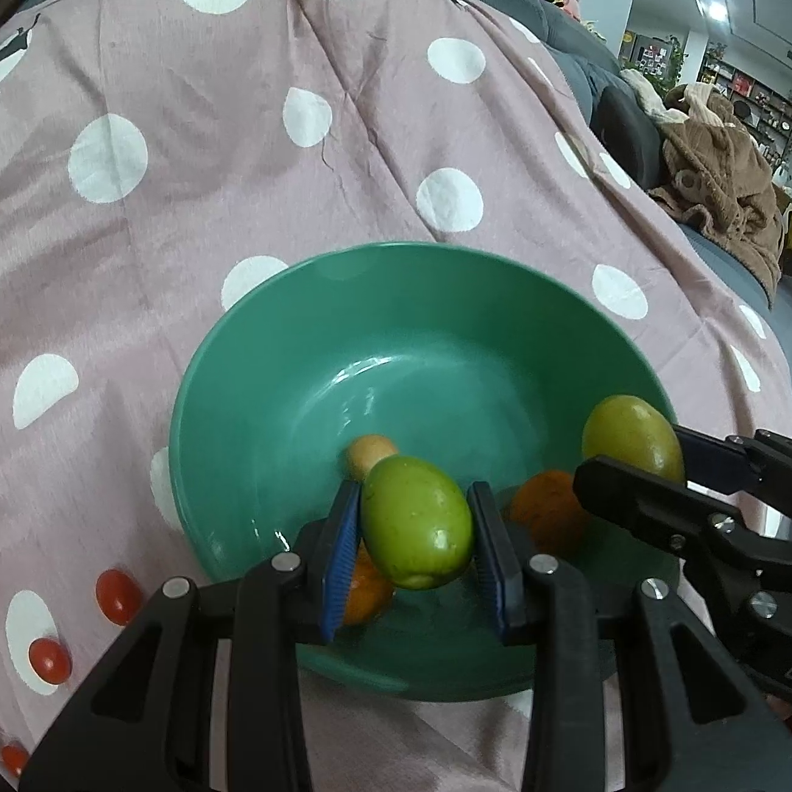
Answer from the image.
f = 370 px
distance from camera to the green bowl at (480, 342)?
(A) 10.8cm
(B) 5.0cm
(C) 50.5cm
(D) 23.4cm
(D) 23.4cm
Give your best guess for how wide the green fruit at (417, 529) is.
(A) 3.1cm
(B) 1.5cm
(A) 3.1cm
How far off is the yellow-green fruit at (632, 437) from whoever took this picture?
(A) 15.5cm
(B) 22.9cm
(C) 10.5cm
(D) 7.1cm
(C) 10.5cm
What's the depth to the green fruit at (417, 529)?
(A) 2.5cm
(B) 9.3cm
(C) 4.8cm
(B) 9.3cm
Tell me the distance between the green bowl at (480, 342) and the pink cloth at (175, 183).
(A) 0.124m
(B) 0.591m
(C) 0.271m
(C) 0.271m
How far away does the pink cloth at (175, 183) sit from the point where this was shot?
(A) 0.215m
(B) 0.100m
(A) 0.215m
